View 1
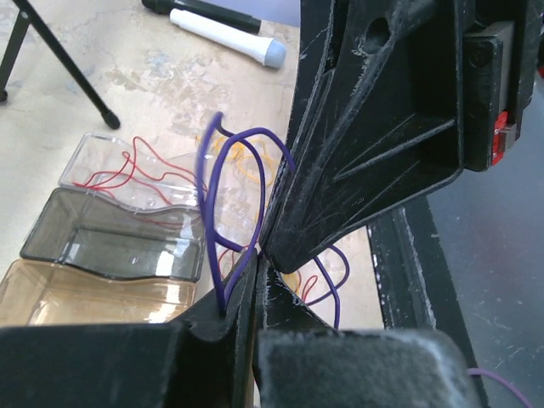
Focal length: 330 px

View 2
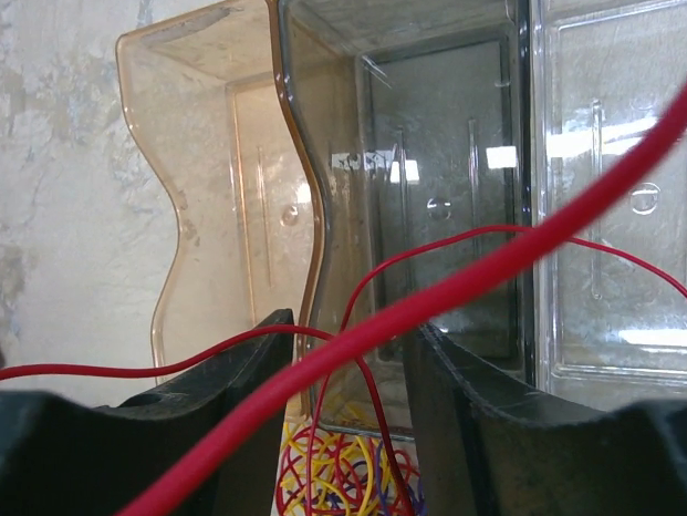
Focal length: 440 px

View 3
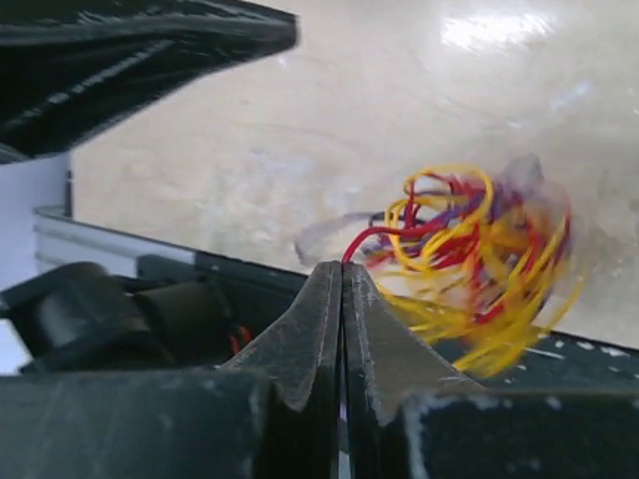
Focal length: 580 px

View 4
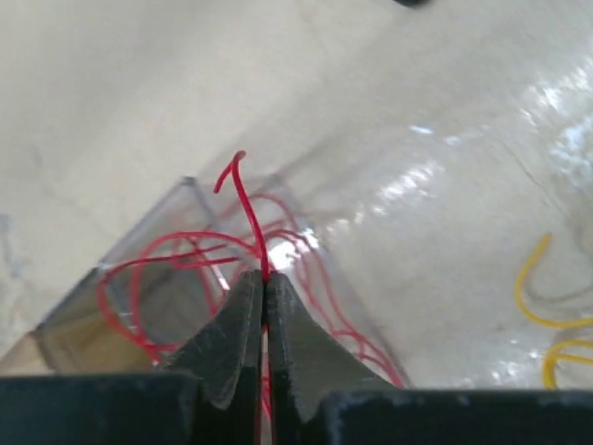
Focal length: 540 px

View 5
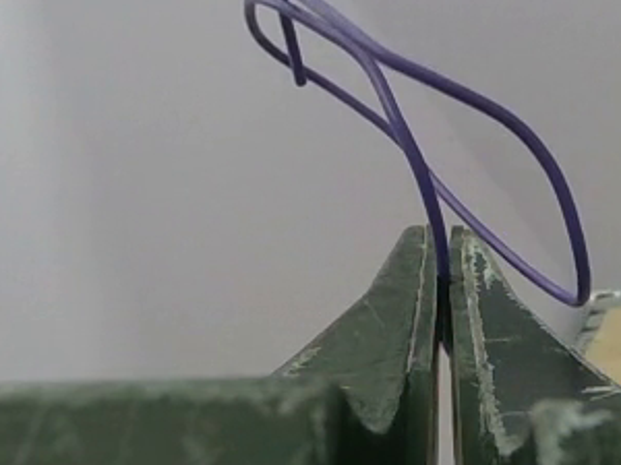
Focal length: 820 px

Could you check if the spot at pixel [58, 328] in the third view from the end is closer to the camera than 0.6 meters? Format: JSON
{"result": true}
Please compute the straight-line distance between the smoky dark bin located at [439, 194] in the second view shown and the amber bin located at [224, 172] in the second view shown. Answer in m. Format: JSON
{"result_m": 0.122}
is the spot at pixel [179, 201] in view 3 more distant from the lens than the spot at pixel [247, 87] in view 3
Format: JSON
{"result": true}
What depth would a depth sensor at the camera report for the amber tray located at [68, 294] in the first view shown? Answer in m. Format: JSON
{"result_m": 0.341}
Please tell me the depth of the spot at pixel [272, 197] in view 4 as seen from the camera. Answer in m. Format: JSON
{"result_m": 0.276}
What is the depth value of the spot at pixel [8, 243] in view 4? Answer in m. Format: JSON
{"result_m": 0.423}
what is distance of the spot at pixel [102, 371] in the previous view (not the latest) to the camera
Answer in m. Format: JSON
{"result_m": 0.316}
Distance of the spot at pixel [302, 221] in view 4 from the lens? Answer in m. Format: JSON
{"result_m": 0.269}
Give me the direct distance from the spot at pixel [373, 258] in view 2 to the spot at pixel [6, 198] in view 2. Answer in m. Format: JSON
{"result_m": 0.303}
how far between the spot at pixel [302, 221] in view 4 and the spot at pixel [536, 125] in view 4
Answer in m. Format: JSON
{"result_m": 0.113}
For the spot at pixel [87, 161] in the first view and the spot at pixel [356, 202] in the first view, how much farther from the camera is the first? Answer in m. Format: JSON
{"result_m": 0.311}
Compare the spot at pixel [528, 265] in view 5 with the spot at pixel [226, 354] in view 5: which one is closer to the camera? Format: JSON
{"result": "spot at pixel [226, 354] in view 5"}
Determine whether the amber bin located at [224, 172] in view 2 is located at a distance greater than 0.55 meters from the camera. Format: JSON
{"result": false}
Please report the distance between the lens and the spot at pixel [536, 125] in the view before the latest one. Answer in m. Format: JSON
{"result_m": 0.206}
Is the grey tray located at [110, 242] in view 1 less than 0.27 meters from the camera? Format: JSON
{"result": false}
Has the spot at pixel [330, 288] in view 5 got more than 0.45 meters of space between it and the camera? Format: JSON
{"result": true}
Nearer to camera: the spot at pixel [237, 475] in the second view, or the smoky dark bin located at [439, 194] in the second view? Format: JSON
{"result": "spot at pixel [237, 475] in the second view"}
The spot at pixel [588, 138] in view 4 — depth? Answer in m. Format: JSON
{"result_m": 0.198}
